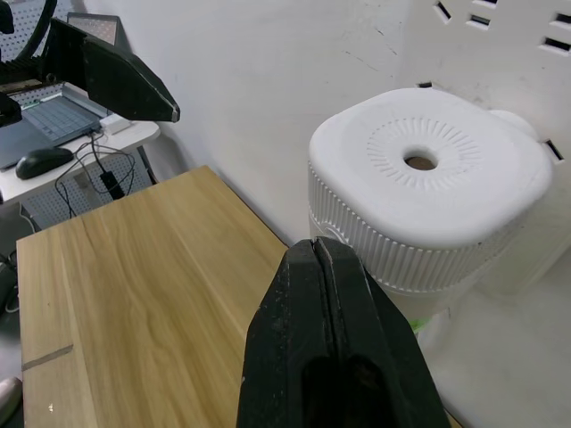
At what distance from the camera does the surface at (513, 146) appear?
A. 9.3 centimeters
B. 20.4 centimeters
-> A. 9.3 centimeters
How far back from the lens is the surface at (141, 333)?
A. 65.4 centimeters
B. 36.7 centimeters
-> B. 36.7 centimeters
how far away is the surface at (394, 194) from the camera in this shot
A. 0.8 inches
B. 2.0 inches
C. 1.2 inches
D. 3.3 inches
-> D. 3.3 inches
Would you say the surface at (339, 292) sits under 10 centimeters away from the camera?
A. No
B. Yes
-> B. Yes
